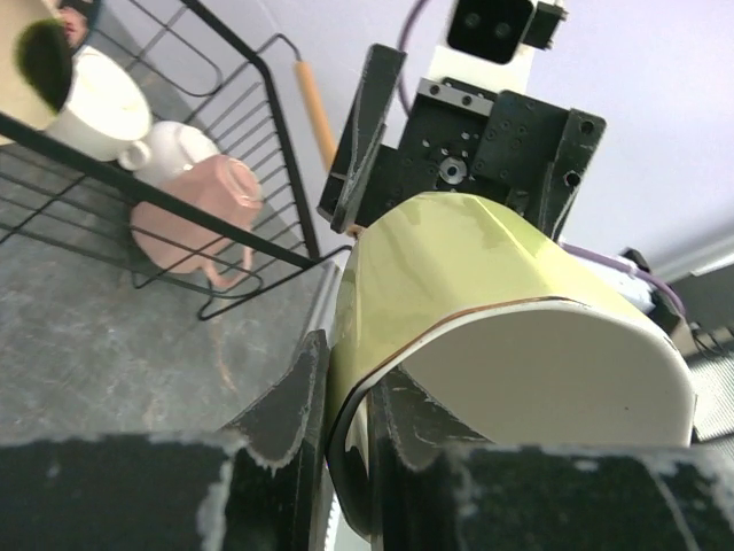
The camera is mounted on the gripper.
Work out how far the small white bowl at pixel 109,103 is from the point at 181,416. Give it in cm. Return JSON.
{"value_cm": 29.6}
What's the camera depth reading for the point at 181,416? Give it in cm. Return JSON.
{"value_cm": 45.1}
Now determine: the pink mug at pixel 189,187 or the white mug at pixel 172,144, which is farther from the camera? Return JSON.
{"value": "white mug"}
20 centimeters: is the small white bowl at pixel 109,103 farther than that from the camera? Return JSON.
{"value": true}
